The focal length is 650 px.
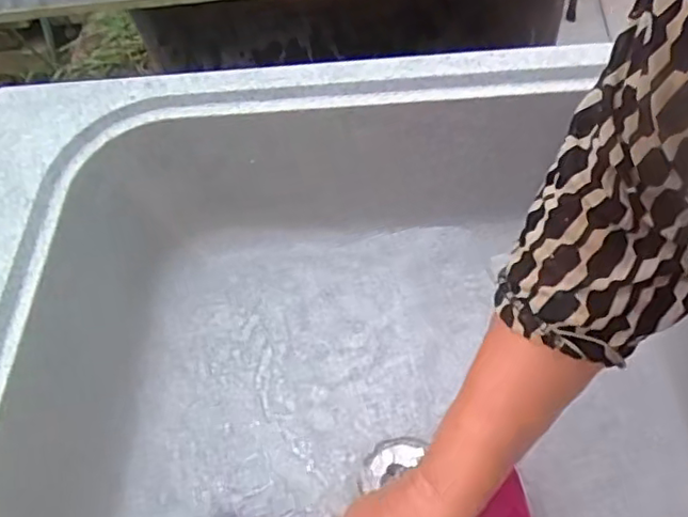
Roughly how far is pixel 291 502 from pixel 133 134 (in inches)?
12.14

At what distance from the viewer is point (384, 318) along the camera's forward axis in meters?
0.576

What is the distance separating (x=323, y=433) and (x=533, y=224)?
281 millimetres

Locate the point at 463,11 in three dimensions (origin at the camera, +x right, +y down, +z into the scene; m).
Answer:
(0.108, -0.222, 0.561)

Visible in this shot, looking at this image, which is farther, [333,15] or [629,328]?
[333,15]

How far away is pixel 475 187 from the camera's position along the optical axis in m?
0.547

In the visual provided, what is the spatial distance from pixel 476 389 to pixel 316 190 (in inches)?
9.81

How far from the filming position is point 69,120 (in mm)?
484

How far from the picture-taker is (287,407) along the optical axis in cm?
56.3

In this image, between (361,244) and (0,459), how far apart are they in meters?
0.328

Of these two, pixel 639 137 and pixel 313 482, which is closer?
pixel 639 137

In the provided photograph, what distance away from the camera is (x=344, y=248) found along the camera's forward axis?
1.974ft

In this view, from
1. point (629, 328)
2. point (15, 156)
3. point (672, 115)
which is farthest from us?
point (15, 156)

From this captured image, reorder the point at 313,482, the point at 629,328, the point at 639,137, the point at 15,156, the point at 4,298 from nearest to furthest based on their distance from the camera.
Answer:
the point at 639,137
the point at 629,328
the point at 4,298
the point at 15,156
the point at 313,482

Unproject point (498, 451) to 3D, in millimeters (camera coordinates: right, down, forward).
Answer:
(86, 105, 366)

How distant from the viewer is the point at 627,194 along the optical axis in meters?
0.309

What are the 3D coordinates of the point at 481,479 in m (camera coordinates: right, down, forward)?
(0.076, 0.120, 0.367)

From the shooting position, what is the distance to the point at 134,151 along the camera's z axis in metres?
0.502

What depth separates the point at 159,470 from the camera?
543 millimetres

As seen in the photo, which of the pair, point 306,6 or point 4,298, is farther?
point 306,6

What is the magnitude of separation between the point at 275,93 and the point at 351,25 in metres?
0.132

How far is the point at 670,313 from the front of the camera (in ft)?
1.115

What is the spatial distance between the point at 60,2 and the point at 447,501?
446 millimetres
